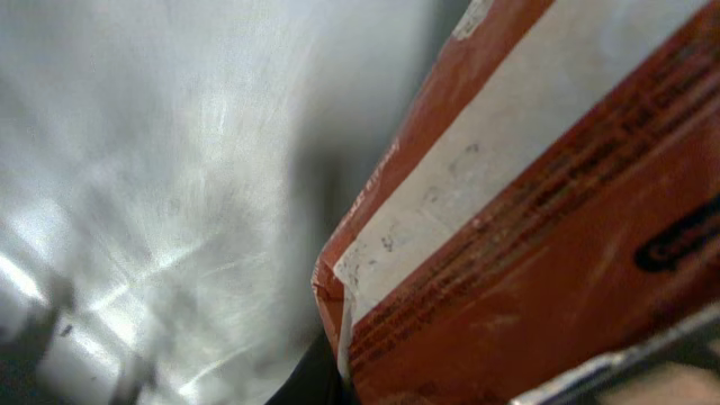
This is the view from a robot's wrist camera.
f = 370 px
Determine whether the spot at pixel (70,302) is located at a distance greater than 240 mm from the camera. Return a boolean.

false

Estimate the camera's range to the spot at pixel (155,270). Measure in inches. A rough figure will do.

4 in

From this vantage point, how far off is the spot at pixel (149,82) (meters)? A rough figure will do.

0.09 m

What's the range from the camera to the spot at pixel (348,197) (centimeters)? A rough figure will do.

10 cm

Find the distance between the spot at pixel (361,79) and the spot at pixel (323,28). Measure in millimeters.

15 mm

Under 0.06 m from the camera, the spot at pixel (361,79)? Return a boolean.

false

